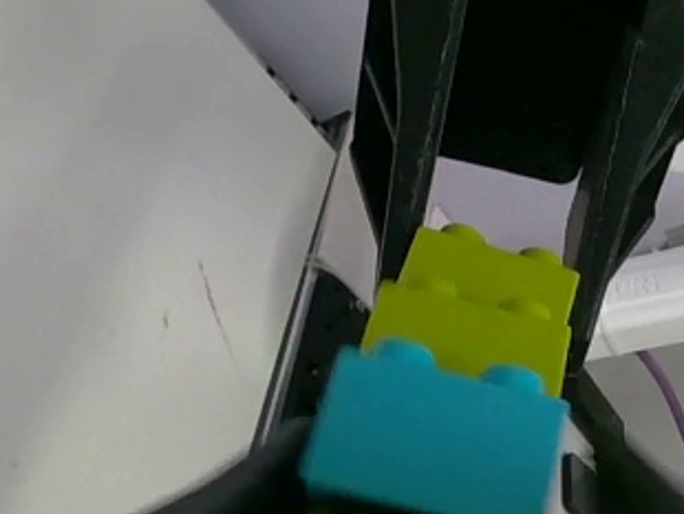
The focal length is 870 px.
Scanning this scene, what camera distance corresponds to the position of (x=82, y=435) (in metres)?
0.481

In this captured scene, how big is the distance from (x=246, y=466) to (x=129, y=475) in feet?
1.302

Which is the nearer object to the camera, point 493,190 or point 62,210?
point 62,210

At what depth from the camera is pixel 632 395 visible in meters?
1.131

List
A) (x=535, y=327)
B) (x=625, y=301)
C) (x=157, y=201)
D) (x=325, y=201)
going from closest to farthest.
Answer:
1. (x=535, y=327)
2. (x=625, y=301)
3. (x=157, y=201)
4. (x=325, y=201)

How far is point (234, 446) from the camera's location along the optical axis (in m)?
0.565

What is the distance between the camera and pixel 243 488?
112 mm

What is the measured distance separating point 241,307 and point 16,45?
0.683 ft

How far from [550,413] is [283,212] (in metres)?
0.591

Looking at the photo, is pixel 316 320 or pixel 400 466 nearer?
pixel 400 466

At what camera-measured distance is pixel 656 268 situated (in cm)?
50.1

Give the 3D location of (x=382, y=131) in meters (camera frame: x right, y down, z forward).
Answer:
(0.011, -0.031, 0.222)

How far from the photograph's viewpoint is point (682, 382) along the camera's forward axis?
3.722 feet

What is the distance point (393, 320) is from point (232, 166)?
540 millimetres

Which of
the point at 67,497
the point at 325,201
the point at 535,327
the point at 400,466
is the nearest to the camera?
the point at 400,466

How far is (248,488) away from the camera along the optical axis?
114 mm

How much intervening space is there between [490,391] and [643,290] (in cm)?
41.7

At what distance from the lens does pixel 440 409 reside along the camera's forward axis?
0.113 m

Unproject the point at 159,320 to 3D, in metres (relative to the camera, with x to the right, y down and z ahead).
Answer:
(-0.109, 0.040, 0.553)

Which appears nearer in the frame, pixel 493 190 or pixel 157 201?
pixel 157 201

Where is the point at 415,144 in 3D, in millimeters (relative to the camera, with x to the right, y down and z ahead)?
(15, -22, 173)

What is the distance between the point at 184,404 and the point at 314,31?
0.359 m

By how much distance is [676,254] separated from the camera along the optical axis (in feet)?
1.640
